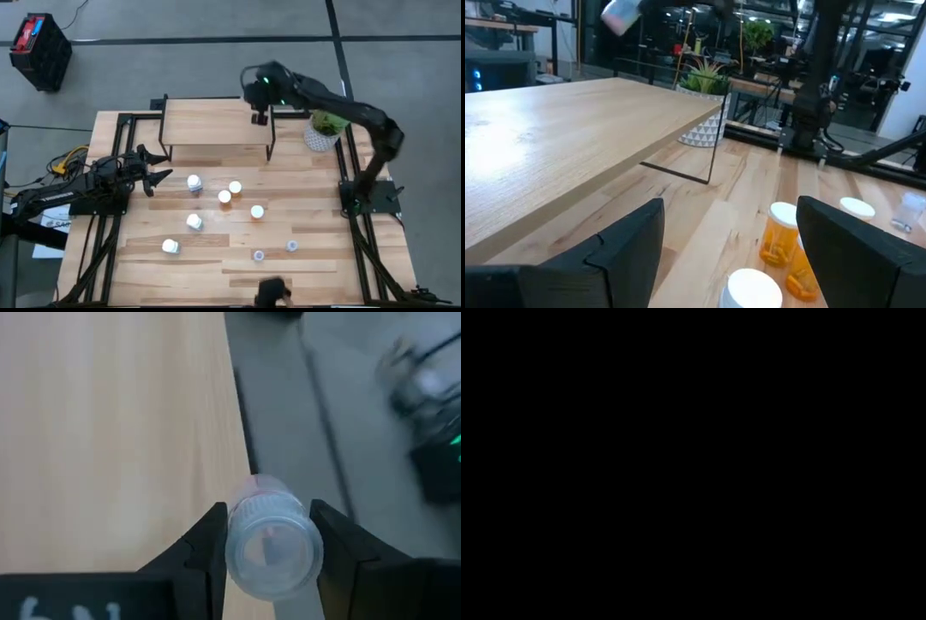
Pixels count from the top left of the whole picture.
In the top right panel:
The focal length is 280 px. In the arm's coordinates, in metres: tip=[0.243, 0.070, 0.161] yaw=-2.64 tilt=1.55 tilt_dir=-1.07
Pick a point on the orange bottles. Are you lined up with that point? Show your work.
Orange bottles: at (781, 237)
Where the gripper would land, going straight down: (715, 271)
Gap right in the image ≈ 0.102 m
Gap up in the image ≈ 0.177 m
Image right, in the arm's axes = (cos(yaw), sin(yaw)) = (cos(-2.64), sin(-2.64)) = (-0.877, -0.481)
Image up, in the arm's axes = (-sin(yaw), cos(yaw)) = (0.481, -0.877)
Move = gap right * image right + gap up * image up = 0.102 * (-0.877, -0.481) + 0.177 * (0.481, -0.877) = (-0.004, -0.204) m
Target = tip + move = (0.243, 0.070) + (-0.004, -0.204) = (0.239, -0.134) m
Distance to move = sqrt((-0.004)^2 + (-0.204)^2) = 0.204 m
Lined up (within 0.02 m)? 0.204 >= 0.02, so no
